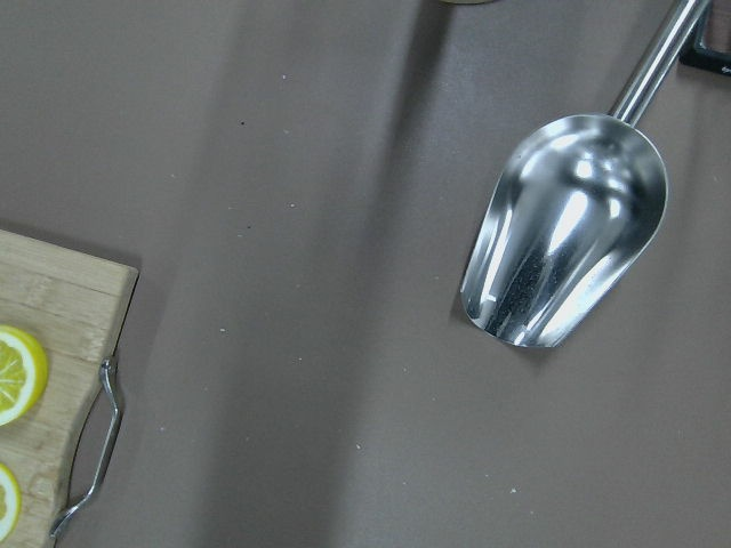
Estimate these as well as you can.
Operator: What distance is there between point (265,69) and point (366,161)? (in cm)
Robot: Around 9.8 centimetres
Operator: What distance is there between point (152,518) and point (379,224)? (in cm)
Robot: Around 24.5 centimetres
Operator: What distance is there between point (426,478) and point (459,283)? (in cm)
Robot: Around 12.9 centimetres
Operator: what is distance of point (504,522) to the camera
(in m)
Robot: Around 0.339 metres
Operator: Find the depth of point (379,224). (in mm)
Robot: Around 359 millimetres
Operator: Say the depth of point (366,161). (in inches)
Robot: Around 14.3 inches
